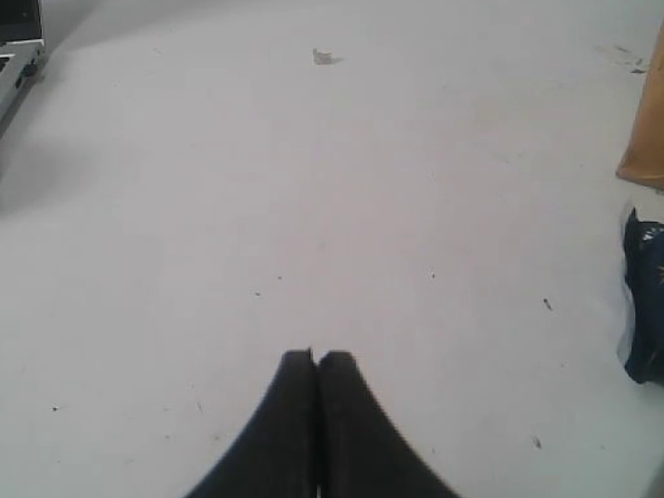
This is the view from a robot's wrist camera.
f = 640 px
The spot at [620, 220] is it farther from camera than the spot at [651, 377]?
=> yes
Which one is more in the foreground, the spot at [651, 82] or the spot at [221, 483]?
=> the spot at [221, 483]
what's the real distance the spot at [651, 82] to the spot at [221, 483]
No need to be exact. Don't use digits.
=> thirty-five centimetres
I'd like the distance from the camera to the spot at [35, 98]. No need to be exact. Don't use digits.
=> forty-eight centimetres
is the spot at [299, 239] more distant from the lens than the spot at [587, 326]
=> yes
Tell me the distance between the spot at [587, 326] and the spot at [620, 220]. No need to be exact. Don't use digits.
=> eight centimetres
